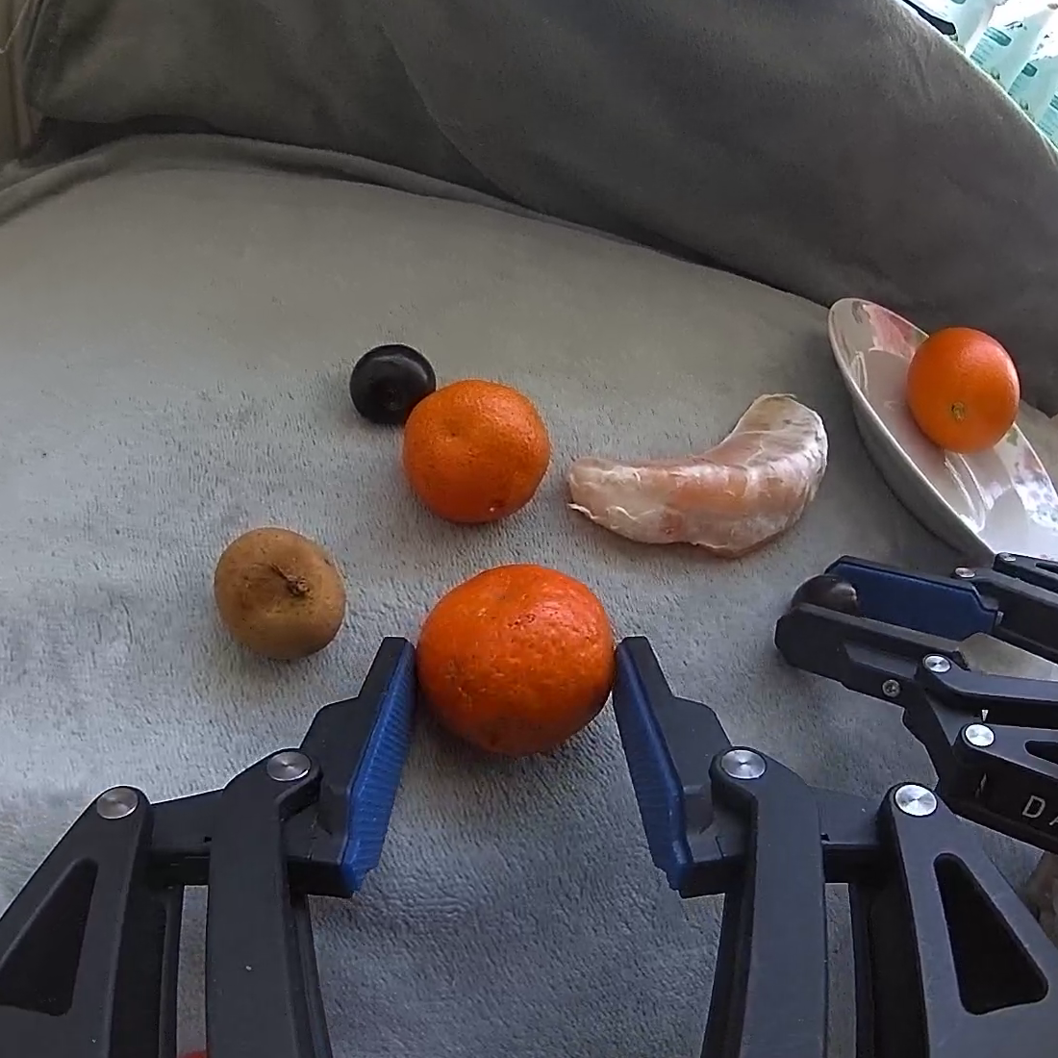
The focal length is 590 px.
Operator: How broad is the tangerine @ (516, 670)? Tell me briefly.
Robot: Roughly 38mm.
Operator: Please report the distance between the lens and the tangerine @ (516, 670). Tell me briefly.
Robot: Close to 102mm.
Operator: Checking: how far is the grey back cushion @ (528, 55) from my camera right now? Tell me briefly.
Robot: Looks like 201mm.
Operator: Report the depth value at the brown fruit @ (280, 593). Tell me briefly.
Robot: Around 107mm.
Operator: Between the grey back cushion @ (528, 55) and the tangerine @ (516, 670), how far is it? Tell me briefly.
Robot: Just about 242mm.
